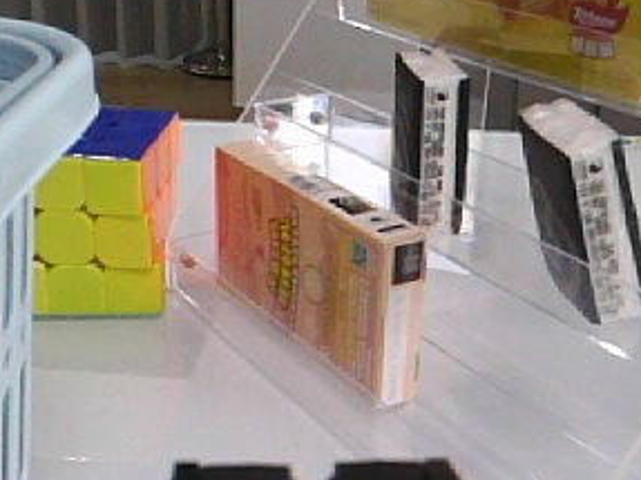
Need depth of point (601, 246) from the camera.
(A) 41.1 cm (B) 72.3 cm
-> (A) 41.1 cm
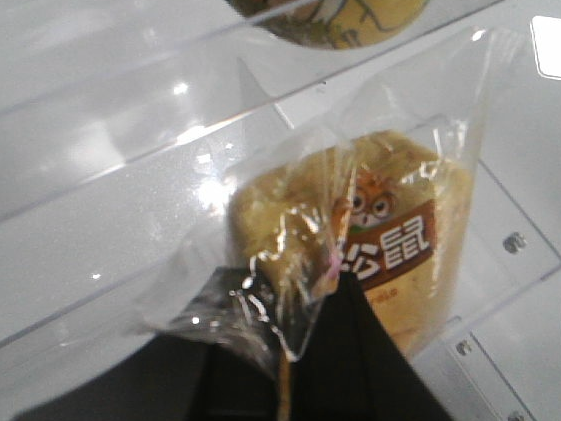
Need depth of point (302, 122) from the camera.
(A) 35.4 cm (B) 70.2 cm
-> (A) 35.4 cm
